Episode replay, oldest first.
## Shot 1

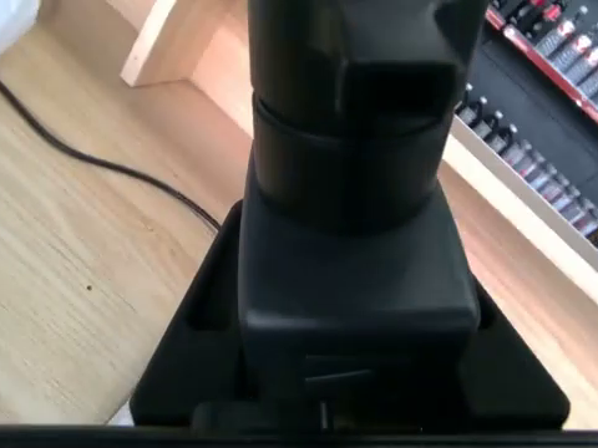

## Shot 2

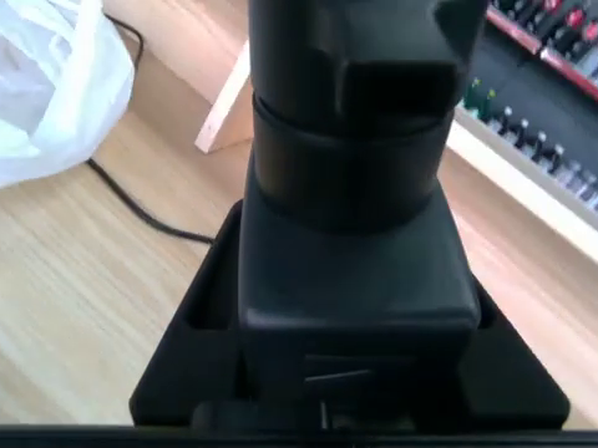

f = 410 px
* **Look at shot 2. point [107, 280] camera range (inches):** 10.0
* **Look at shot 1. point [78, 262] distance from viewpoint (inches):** 9.8
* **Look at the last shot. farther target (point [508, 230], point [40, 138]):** point [508, 230]
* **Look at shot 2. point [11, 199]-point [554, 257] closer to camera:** point [11, 199]
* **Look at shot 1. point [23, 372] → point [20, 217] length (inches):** 3.9
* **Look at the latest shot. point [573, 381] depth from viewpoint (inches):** 17.6
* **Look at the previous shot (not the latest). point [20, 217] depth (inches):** 9.6
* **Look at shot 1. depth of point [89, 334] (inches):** 8.8
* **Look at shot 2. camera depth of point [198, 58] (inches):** 19.7
